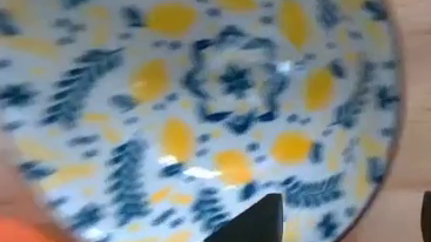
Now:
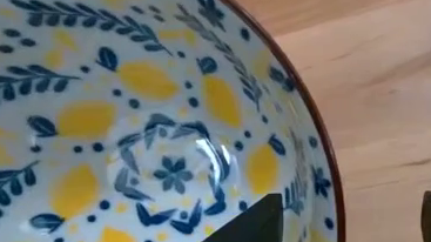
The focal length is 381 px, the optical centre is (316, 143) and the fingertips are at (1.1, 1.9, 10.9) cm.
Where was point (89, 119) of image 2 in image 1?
[174, 18]
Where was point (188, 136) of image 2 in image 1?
[255, 50]
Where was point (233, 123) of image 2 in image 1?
[298, 45]
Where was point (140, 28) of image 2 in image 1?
out of view
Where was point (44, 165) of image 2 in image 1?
[129, 52]
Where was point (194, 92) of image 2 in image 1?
[271, 11]
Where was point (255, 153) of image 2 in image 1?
[313, 74]
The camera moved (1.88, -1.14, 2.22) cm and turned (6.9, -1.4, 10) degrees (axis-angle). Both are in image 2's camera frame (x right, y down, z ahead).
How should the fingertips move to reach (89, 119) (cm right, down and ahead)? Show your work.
Match in image 1: (174, 18)
Lens distortion: small
With the camera's turn undone = (174, 18) rotated by (-6.9, 1.4, -10) degrees = (173, 92)
Disparity in x = 173 − 89 = 84 px
Pixels from centre = 173 − 316 = -143 px
Depth = (focal length × move right − pixels from centre × move ahead) ÷ disparity = (381 × 1.88 − (-143) × 2.22) ÷ 84 = (716.28 − (-317.46)) ÷ 84 = 1033.74 ÷ 84 = 12.3 cm
Right of the camera = (x − centre x) × depth ÷ focal length = (89 − 316) × 12.3 ÷ 381 = -7.3 cm
Down from the camera = (y − centre y) × depth ÷ focal length = (119 − 143) × 12.3 ÷ 381 = -0.8 cm
From the fingertips = (right, down, depth) − fingertips = (-7.3, -0.8, 12.3) − (1.1, 1.9, 10.9) = (-8.4, -2.7, 1.4) cm
Between the fingers? no
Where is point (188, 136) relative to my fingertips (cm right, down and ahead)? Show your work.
Match in image 1: (255, 50)
Lens distortion: small
With the camera's turn undone = (255, 50) rotated by (-6.9, 1.4, -10) degrees = (255, 108)
Disparity in x = 255 − 188 = 67 px
Pixels from centre = 255 − 316 = -61 px
Depth = (focal length × move right − pixels from centre × move ahead) ÷ disparity = (381 × 1.88 − (-61) × 2.22) ÷ 67 = (716.28 − (-135.42)) ÷ 67 = 851.7 ÷ 67 = 12.7 cm
Right of the camera = (x − centre x) × depth ÷ focal length = (188 − 316) × 12.7 ÷ 381 = -4.3 cm
Down from the camera = (y − centre y) × depth ÷ focal length = (136 − 143) × 12.7 ÷ 381 = -0.2 cm
From the fingertips = (right, down, depth) − fingertips = (-4.3, -0.2, 12.7) − (1.1, 1.9, 10.9) = (-5.4, -2.1, 1.8) cm
Between the fingers? no
